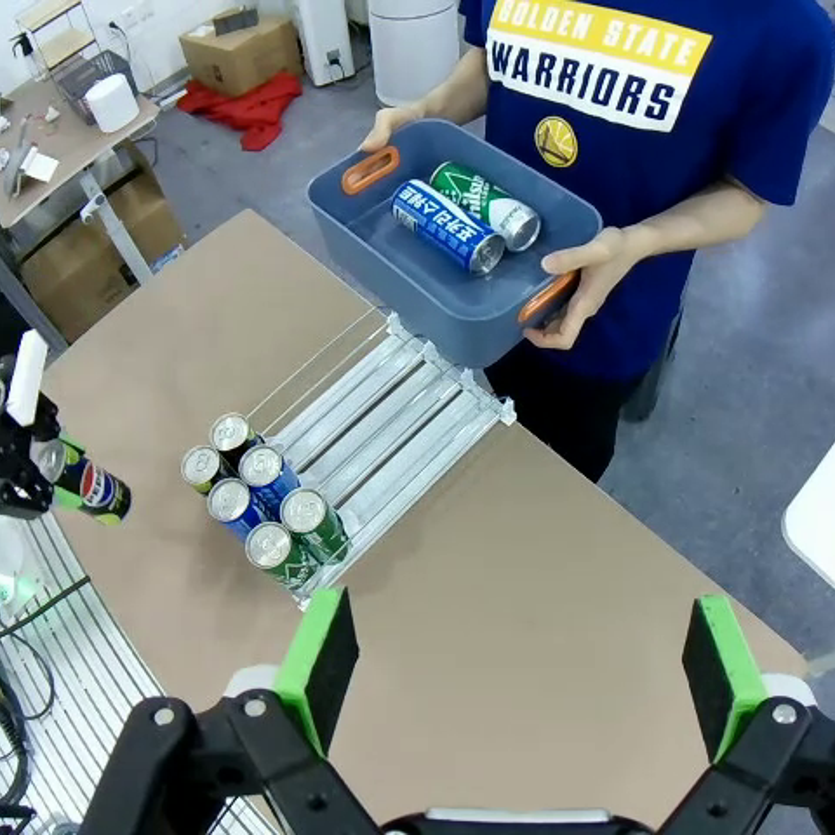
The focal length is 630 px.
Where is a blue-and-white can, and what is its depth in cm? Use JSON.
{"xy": [432, 216], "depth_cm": 63.6}
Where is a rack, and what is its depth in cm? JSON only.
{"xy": [378, 416], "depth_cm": 85.2}
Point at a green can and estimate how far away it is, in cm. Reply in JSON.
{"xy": [482, 199], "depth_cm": 65.5}
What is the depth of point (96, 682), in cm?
79.1
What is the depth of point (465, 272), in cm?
66.0
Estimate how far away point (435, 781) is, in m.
0.64
